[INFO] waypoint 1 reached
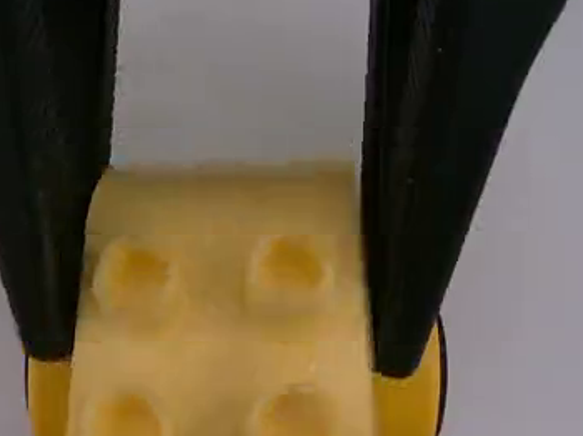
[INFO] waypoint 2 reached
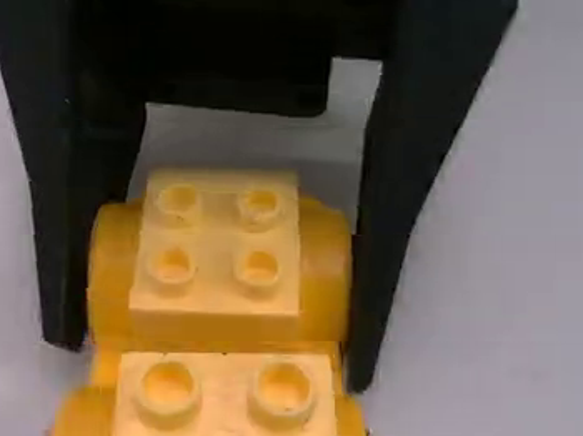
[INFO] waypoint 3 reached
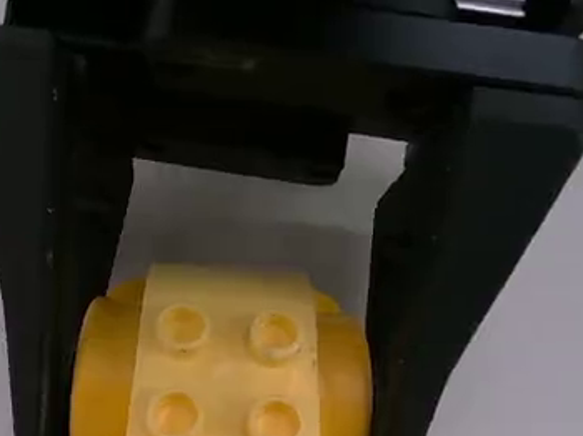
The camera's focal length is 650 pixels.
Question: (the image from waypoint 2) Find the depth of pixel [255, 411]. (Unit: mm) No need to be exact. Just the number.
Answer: 91

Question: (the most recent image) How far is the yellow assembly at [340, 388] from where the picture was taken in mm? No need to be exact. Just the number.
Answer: 109

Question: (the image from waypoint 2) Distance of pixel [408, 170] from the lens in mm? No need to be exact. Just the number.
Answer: 127

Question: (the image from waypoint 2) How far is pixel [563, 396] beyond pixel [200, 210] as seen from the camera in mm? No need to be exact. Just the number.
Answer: 22

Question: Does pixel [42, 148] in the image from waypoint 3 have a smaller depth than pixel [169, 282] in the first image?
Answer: No.

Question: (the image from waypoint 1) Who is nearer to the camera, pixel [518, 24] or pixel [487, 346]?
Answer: pixel [518, 24]

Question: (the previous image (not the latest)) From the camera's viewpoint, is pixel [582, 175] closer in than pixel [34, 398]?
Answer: No.

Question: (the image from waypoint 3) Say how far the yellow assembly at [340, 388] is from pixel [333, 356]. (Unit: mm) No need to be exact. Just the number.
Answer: 6

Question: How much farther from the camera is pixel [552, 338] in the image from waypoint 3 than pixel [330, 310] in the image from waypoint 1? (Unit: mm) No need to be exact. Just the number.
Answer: 95

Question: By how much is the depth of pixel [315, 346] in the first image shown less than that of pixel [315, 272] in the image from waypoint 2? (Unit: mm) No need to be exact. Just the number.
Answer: 59

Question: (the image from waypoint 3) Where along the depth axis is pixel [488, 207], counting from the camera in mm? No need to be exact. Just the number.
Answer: 102

